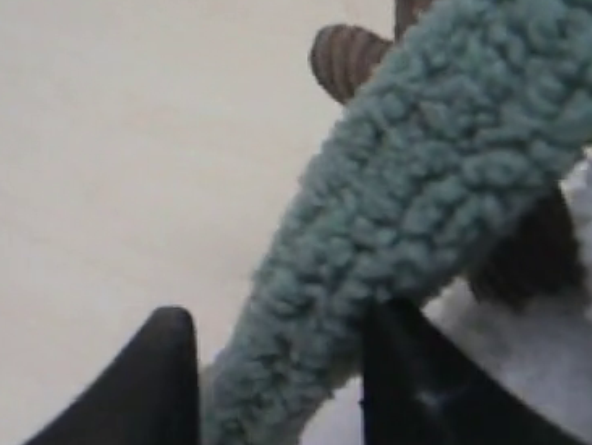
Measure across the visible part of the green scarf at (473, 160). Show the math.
Actual size ≈ 2.4 cm
Edges: (377, 70), (527, 211)
Apparent size = √((527 − 377)² + (211 − 70)²) = 206 px
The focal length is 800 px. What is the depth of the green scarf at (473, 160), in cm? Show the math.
Depth = focal length × actual size / apparent size = 800 × 2.4 / 206 = 9.3 cm
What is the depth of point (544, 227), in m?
0.113
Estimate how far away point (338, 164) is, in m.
0.102
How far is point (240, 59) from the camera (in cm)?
30.6
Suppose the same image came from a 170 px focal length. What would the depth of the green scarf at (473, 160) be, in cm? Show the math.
Depth = focal length × actual size / apparent size = 170 × 2.4 / 206 = 2.0 cm
